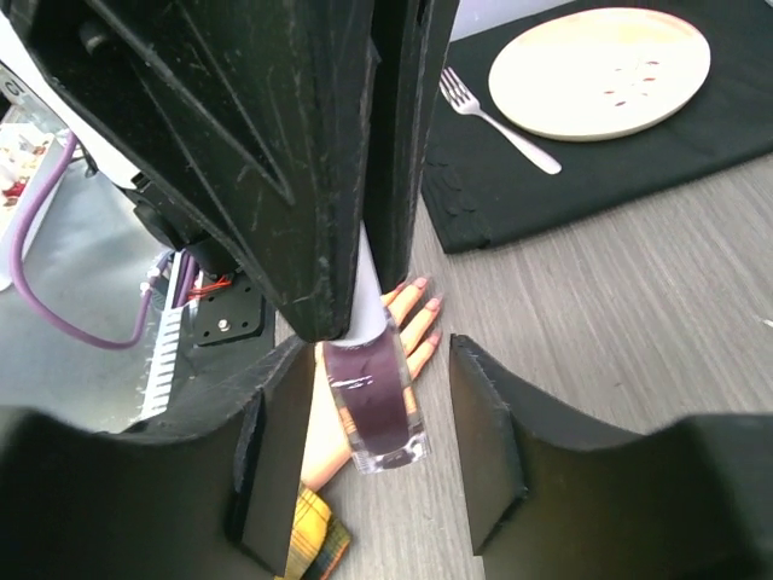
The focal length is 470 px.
[request] Scanning this photo from top to bottom, which do you reach first, the fork at 463,102 or the plaid sleeve at 320,538?
A. the fork
B. the plaid sleeve
[reply] A
[request] To stack the fork at 463,102 on top of the plaid sleeve at 320,538, which way across the picture must the fork at 463,102 be moved, right or left?
A. left
B. right
[reply] A
[request] Reading the camera's view from left to right, is the gripper reached after the fork at 463,102?
A. no
B. yes
[reply] A
[request] If the gripper slid straight sideways into the plaid sleeve at 320,538, which side of the plaid sleeve at 320,538, as the camera sees it, would take the hit, left or right?
A. right
B. left
[reply] A
[request] Rebuilding this photo as paper cutout layers, should the plaid sleeve at 320,538 be placed behind the fork at 463,102?
A. no
B. yes
[reply] A
